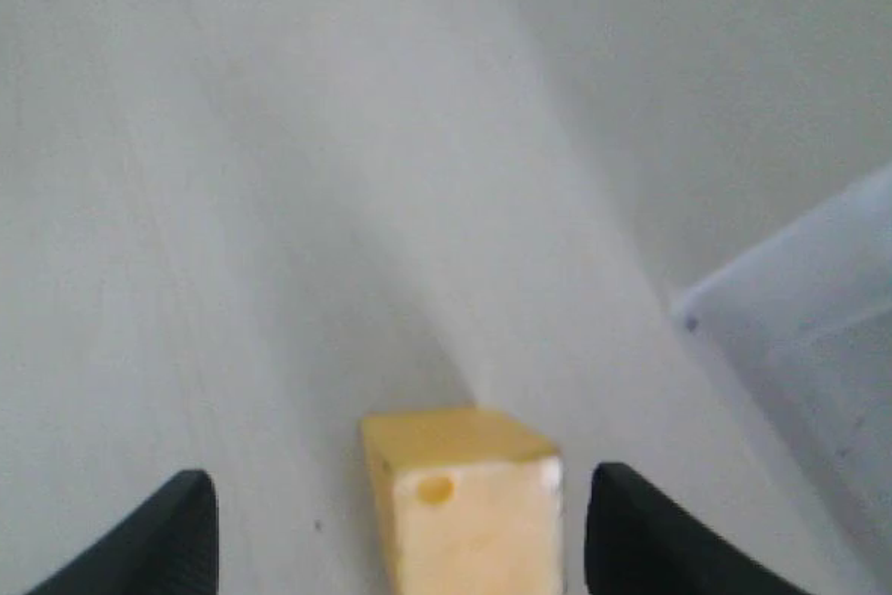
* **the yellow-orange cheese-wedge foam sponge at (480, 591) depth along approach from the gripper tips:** 12 millimeters
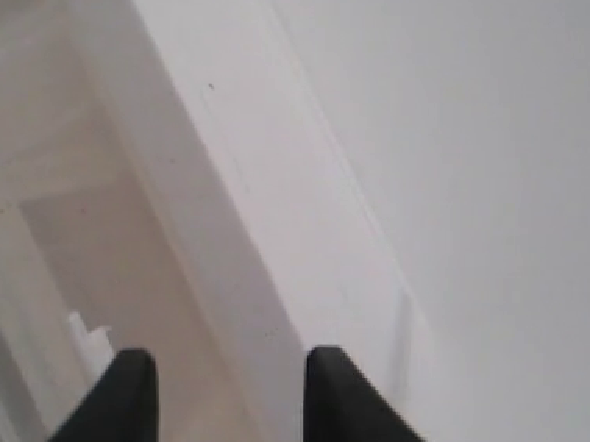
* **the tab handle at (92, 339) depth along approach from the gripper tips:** 85 millimeters
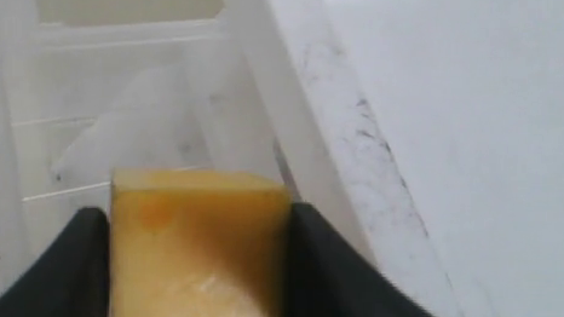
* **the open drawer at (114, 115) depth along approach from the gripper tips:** 256 millimeters
